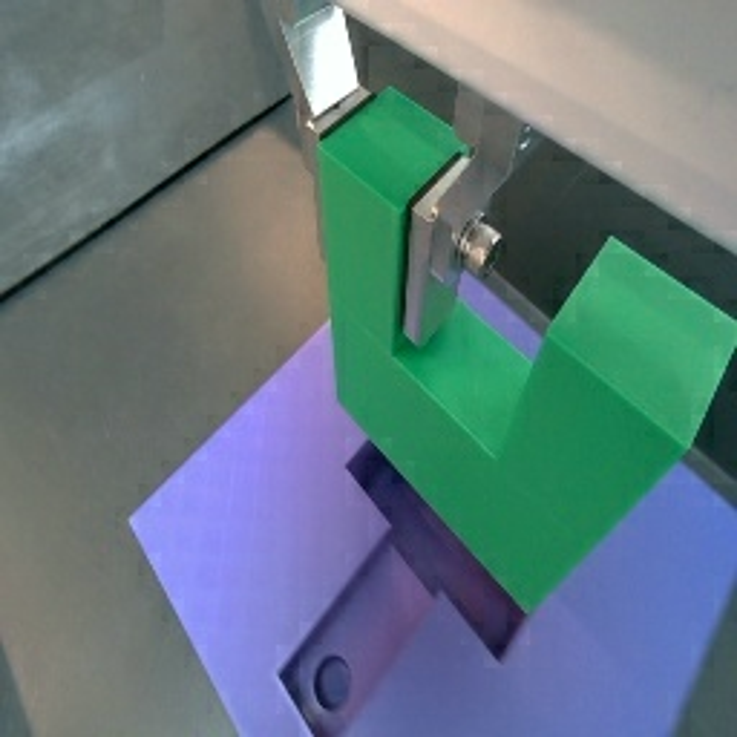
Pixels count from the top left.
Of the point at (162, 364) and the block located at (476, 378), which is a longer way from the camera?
The point at (162, 364).
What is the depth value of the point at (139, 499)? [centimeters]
29.3 cm.
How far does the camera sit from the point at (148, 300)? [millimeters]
364 mm.
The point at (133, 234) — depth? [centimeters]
39.6 cm.
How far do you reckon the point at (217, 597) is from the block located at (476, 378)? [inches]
6.0 in.
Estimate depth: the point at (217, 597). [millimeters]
217 mm.
